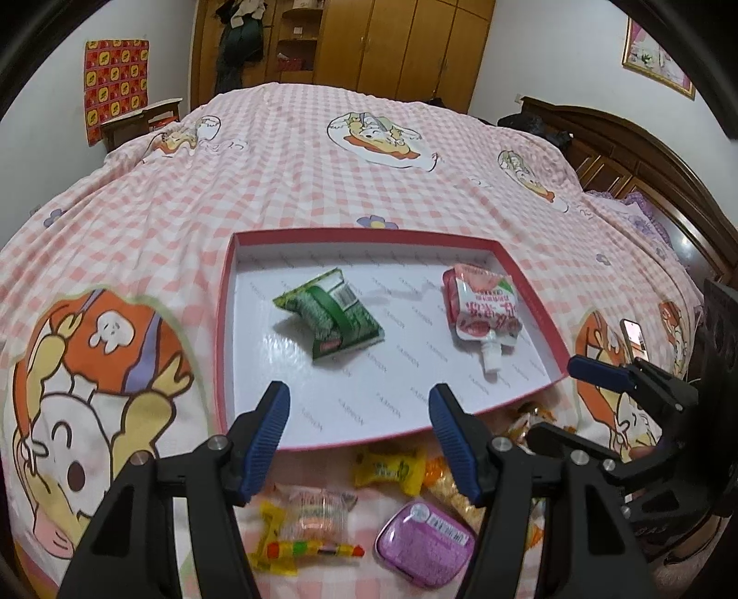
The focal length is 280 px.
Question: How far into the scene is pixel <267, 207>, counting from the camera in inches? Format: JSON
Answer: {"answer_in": 12.1}

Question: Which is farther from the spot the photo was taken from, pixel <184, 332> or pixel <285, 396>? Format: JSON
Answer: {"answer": "pixel <184, 332>"}

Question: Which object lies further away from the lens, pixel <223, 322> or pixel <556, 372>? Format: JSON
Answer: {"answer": "pixel <556, 372>"}

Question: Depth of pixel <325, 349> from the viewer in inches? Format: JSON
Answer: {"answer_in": 7.4}

